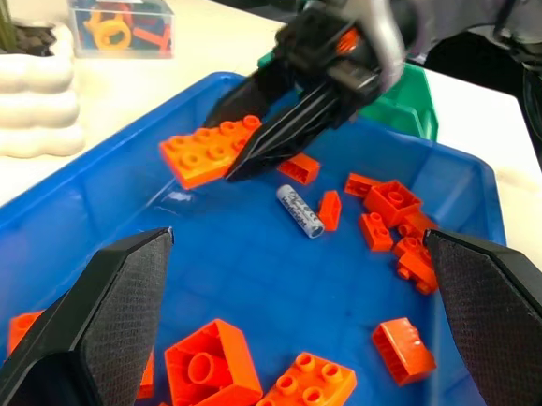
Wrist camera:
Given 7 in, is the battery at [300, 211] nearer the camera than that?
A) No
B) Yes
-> A
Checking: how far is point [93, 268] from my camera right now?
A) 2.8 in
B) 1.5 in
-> A
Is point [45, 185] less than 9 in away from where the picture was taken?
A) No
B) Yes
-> B
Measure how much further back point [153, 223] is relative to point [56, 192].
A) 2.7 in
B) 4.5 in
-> A
